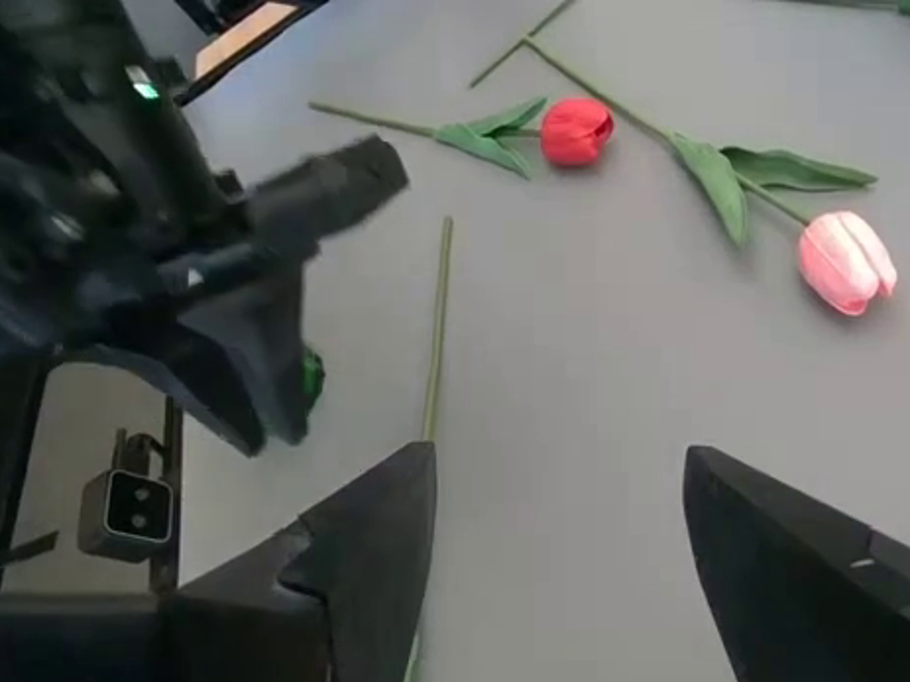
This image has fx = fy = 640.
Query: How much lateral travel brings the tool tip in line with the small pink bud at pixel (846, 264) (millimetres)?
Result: right 133 mm
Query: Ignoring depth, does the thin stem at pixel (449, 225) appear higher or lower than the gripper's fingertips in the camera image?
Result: higher
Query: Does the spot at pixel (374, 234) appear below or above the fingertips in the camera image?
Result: above
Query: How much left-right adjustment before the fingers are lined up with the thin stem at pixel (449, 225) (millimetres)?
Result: left 49 mm
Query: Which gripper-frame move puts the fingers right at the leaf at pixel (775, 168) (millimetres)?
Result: right 127 mm, up 33 mm and forward 243 mm
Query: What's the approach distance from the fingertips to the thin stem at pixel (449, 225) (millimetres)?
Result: 331 mm
